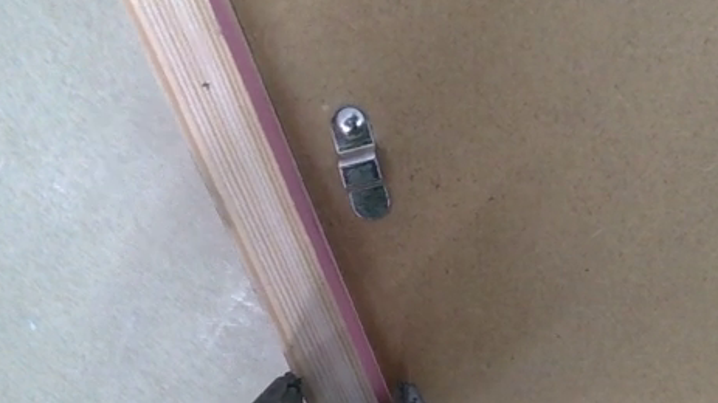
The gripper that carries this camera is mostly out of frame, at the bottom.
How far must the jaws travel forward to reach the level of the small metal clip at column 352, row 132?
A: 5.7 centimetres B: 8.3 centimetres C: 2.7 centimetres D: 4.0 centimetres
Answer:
C
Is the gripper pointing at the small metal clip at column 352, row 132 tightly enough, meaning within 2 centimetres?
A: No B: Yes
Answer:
A
